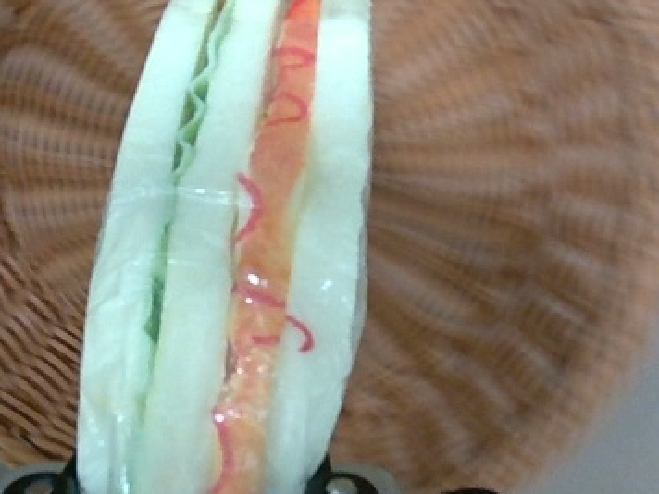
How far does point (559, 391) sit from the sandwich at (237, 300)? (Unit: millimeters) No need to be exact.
169
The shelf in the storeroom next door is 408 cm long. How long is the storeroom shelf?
408 cm
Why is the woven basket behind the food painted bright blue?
The woven basket isn't blue; it's brown.
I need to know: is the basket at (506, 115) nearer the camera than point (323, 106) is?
no
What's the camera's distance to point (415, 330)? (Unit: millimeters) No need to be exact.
296
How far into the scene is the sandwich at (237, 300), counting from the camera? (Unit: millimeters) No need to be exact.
127
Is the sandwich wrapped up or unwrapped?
It is wrapped in clear plastic.
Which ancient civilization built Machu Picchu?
Machu Picchu was built by the Inca civilization in the 15th century.
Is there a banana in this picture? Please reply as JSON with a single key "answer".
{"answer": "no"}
